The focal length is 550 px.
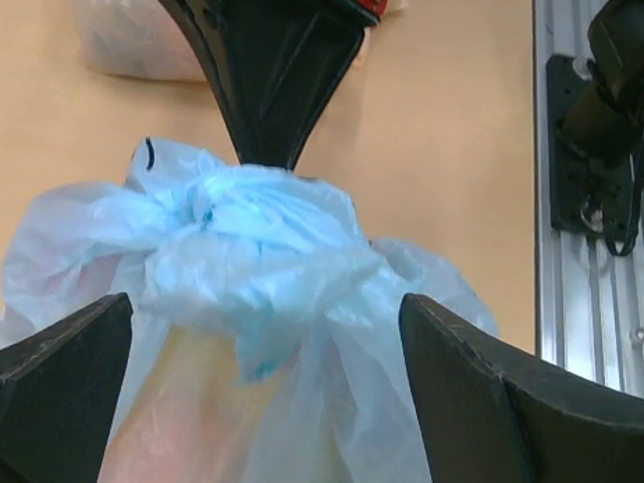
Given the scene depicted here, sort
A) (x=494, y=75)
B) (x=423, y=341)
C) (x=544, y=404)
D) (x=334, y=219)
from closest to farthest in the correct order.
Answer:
(x=544, y=404) < (x=423, y=341) < (x=334, y=219) < (x=494, y=75)

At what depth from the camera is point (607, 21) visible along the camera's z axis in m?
0.414

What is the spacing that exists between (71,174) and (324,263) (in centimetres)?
31.3

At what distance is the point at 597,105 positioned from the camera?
0.453 m

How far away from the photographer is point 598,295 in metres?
0.440

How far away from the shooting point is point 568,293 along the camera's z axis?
0.436m

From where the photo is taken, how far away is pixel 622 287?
0.447m

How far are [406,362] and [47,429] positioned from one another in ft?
0.289

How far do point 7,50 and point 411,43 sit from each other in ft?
1.230

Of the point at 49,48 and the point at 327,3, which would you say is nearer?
the point at 327,3

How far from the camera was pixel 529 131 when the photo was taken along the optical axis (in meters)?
0.510

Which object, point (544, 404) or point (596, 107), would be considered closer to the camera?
point (544, 404)

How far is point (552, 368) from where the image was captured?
3.77 inches

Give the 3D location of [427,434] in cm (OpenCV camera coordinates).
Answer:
(2.4, 4.4, 12.5)

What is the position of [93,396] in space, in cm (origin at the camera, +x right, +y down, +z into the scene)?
(-5.1, 3.4, 11.7)

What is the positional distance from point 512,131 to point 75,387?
0.475 meters

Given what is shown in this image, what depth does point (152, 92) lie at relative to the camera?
465 mm

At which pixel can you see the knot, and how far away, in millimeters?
(241, 216), 190 millimeters
